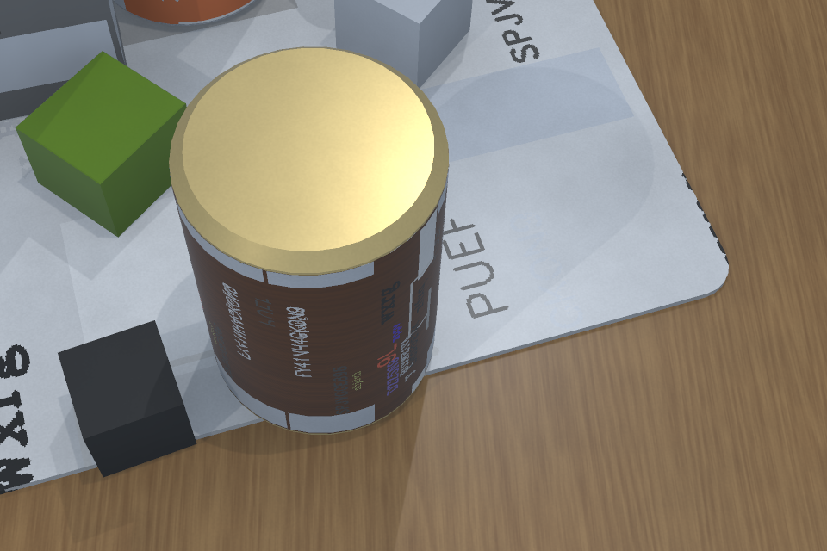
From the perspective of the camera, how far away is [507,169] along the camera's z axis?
0.455 m

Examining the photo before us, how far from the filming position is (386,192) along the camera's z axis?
315mm

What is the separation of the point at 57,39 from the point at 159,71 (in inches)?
1.99

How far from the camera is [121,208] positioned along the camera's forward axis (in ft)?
1.400

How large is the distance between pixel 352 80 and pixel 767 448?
18.6 cm

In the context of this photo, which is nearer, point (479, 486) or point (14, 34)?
point (479, 486)

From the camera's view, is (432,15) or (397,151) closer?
(397,151)

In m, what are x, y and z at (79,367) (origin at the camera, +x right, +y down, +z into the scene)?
(-0.102, 0.028, 0.375)

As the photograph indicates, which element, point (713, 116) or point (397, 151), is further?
point (713, 116)

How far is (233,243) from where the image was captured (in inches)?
12.14

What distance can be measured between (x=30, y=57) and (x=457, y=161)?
157mm

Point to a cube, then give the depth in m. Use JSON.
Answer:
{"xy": [127, 399], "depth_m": 0.370}

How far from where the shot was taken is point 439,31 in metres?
0.461

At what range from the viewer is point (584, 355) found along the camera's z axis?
16.50 inches

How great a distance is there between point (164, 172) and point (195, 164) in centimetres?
12.4

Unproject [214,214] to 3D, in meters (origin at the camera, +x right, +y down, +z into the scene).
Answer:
(-0.050, -0.015, 0.310)

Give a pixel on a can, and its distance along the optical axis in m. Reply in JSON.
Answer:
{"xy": [314, 232], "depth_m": 0.308}

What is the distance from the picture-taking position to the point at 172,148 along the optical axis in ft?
1.064

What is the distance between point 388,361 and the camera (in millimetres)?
364
